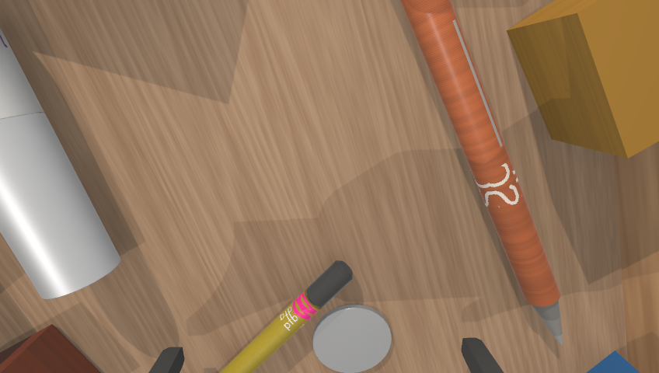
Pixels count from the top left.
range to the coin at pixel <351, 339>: 10.9 centimetres.
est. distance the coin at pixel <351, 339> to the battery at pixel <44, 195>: 9.0 centimetres.
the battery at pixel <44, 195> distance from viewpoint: 7.7 centimetres.
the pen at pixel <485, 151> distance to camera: 8.5 centimetres.
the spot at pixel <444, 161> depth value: 9.5 centimetres.
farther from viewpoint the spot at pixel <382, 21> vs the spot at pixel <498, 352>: The spot at pixel <498, 352>.
